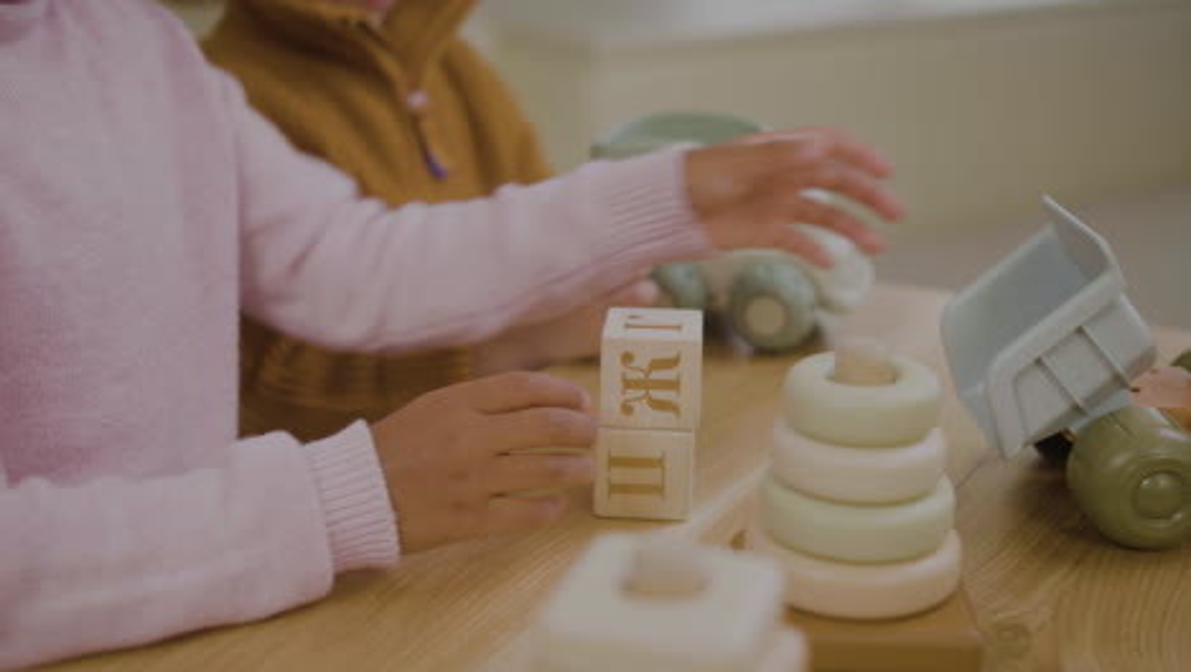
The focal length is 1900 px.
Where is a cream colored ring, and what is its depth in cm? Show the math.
Location: (863, 581)
Edge pixels: (746, 546), (958, 586)
Span in the image = √((958 − 746)² + (586 − 546)²) = 216 px
Physical span ≈ 9.9 cm
Depth = focal length × physical span ÷ span in the image = 1900 × 9.9 ÷ 216 = 87.1 cm
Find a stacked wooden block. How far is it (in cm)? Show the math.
Location: (861, 487)
Edge pixels: (853, 347), (866, 617)
Span in the image = √((866 − 853)² + (617 − 347)²) = 270 px
Physical span ≈ 12.4 cm
Depth = focal length × physical span ÷ span in the image = 1900 × 12.4 ÷ 270 = 87.3 cm
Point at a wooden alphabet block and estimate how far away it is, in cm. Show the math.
Location: (652, 370)
Edge pixels: (650, 428), (655, 309)
Span in the image = √((655 − 650)² + (428 − 309)²) = 119 px
Physical span ≈ 6.2 cm
Depth = focal length × physical span ÷ span in the image = 1900 × 6.2 ÷ 119 = 99.0 cm
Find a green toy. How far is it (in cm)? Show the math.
Location: (746, 273)
Edge pixels: (629, 123), (813, 332)
Span in the image = √((813 − 629)² + (332 − 123)²) = 278 px
Physical span ≈ 18.7 cm
Depth = focal length × physical span ÷ span in the image = 1900 × 18.7 ÷ 278 = 127.8 cm
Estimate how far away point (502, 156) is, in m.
1.47
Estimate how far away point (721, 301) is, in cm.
131.6
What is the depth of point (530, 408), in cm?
97.6
